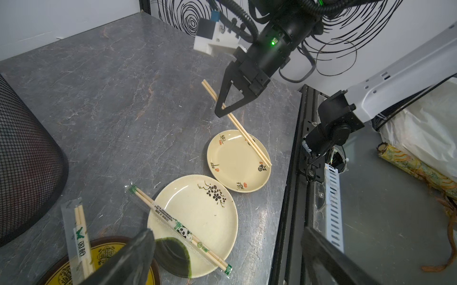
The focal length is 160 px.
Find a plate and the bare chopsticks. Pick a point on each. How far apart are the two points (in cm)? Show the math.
Plate: at (230, 170), depth: about 35.5 cm
Bare chopsticks: at (249, 140), depth: about 34.3 cm
Offset across the image: about 7.5 cm
Depth offset = 35.5 - 34.3 = 1.2 cm
Straight-line distance = sqrt(offset across the image^2 + depth offset^2) = sqrt(7.5^2 + 1.2^2) = 7.6 cm
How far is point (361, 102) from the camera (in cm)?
30.1
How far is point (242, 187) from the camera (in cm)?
33.8
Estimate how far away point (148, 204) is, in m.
0.26
